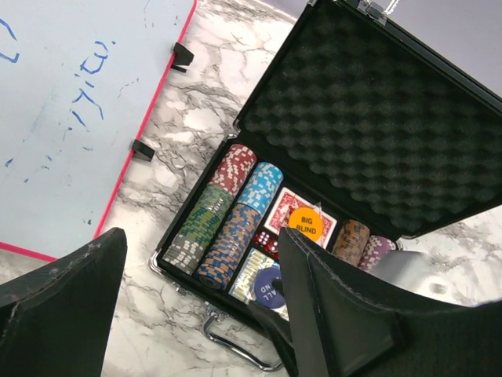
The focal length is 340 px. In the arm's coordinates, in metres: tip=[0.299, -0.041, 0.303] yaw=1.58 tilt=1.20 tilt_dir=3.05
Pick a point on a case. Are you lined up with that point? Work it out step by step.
Case: at (394, 141)
Going straight down, the gripper lands at: (152, 280)
Gap right in the picture ≈ 0.248 m
Gap up in the picture ≈ 0.143 m
Picture right, in the arm's axes = (cos(yaw), sin(yaw)) = (cos(1.58), sin(1.58)) = (-0.009, 1.000)
Picture up, in the arm's axes = (-sin(yaw), cos(yaw)) = (-1.000, -0.009)
Move = gap right * picture right + gap up * picture up = 0.248 * (-0.009, 1.000) + 0.143 * (-1.000, -0.009) = (-0.145, 0.247) m
New position = tip + move = (0.299, -0.041) + (-0.145, 0.247) = (0.154, 0.206) m
Length of the move = sqrt((-0.145)^2 + 0.247^2) = 0.286 m
Lined up (within 0.02 m)? 0.286 >= 0.02, so no
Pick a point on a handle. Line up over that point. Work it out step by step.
Handle: at (216, 314)
Going straight down, the gripper lands at: (152, 280)
Gap right in the picture ≈ 0.073 m
Gap up in the picture ≈ -0.041 m
Picture right, in the arm's axes = (cos(yaw), sin(yaw)) = (cos(1.58), sin(1.58)) = (-0.009, 1.000)
Picture up, in the arm's axes = (-sin(yaw), cos(yaw)) = (-1.000, -0.009)
Move = gap right * picture right + gap up * picture up = 0.073 * (-0.009, 1.000) + (-0.041) * (-1.000, -0.009) = (0.040, 0.073) m
New position = tip + move = (0.299, -0.041) + (0.040, 0.073) = (0.339, 0.032) m
Length of the move = sqrt(0.040^2 + 0.073^2) = 0.083 m
Already lined up (within 0.02 m)? 0.083 >= 0.02, so no
